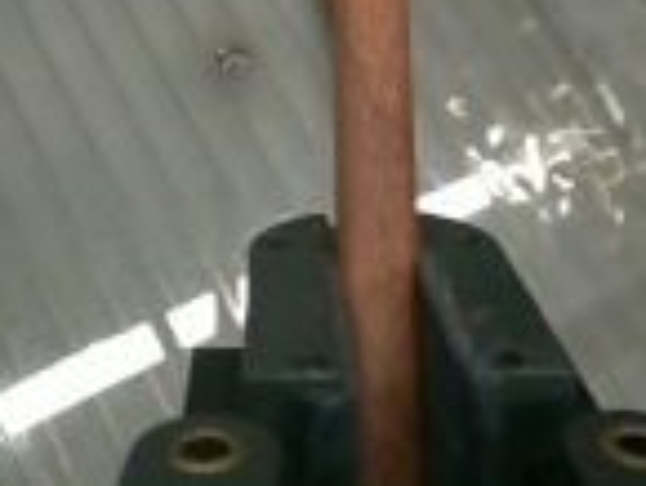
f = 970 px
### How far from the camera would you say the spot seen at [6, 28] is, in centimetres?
Looks like 20.3 cm.

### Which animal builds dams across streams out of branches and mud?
Beavers build dams across streams out of branches and mud.

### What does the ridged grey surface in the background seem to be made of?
Metal, by the look of it

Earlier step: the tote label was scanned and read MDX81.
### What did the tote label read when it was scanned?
The tote label read MDX81.

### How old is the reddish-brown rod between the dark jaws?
The photo can't tell me how old the rod is.

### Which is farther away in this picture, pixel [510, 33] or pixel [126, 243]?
Probably pixel [510, 33].

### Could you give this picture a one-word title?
Grasp

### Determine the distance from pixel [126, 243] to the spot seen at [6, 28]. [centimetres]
It's about 5.5 cm.

